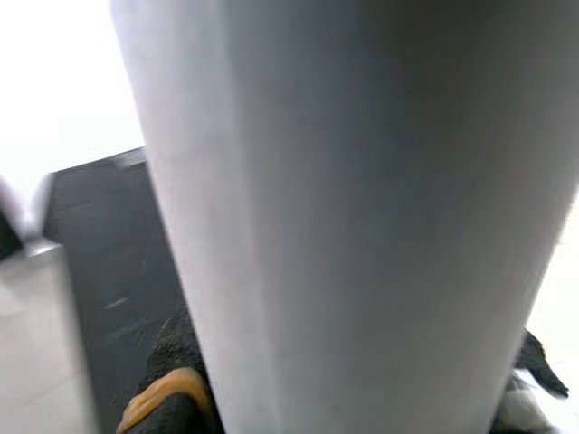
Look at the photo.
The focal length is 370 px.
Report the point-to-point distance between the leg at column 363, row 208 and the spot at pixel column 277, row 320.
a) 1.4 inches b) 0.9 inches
b
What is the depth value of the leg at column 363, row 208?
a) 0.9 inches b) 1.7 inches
b
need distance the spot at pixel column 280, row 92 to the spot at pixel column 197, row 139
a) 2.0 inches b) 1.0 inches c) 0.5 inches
c
